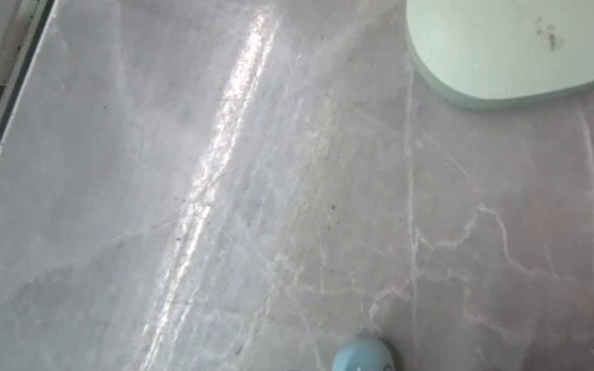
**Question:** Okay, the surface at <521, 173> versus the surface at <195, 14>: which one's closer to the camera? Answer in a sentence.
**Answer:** The surface at <521, 173> is nearer.

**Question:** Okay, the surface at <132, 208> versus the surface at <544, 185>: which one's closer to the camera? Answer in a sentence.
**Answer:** The surface at <544, 185> is nearer.

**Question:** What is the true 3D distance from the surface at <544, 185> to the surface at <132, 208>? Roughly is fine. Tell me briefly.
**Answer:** Around 11 cm, point to point.

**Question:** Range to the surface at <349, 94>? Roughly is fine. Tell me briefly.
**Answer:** Looks like 13 cm.

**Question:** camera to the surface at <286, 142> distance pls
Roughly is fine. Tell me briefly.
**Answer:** Approximately 14 cm.

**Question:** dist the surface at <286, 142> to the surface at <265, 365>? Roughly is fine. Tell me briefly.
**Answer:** Looks like 5 cm.

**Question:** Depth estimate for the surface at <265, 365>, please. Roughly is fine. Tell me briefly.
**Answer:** Maybe 14 cm.

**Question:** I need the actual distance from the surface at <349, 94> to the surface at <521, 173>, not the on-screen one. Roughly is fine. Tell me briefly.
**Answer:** Straight line: 5 cm.

